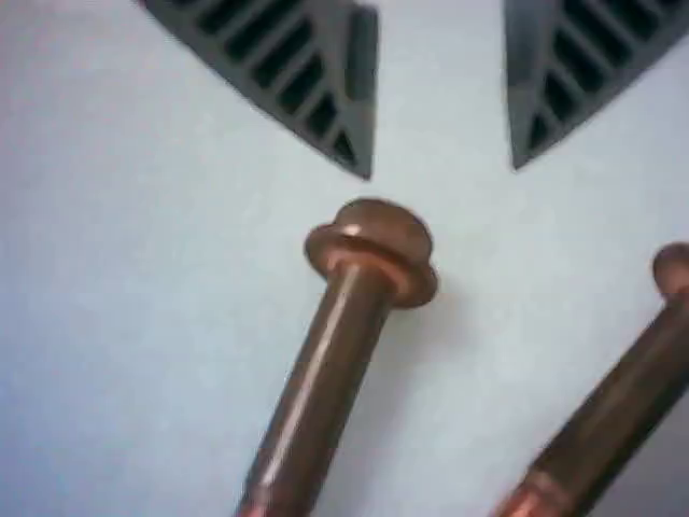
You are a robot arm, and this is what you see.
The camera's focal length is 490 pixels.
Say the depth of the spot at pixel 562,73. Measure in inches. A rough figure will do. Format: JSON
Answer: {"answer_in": 3}
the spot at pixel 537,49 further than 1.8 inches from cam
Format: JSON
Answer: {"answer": true}
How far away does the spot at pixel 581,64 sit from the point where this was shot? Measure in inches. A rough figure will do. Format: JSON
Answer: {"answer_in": 3}
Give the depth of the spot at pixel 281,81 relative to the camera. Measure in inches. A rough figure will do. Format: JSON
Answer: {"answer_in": 3}
